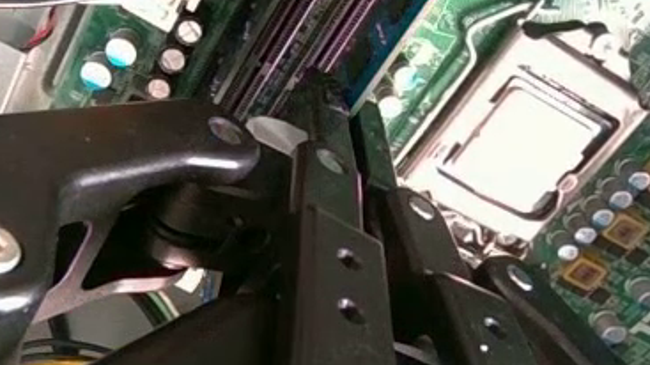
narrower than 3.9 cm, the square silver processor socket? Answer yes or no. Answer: no
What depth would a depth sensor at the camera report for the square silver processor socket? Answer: 18.8 cm.
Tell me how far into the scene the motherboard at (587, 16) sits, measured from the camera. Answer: Around 17.8 cm.
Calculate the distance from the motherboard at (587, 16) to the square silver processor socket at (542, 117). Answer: About 2.8 cm, straight-line.
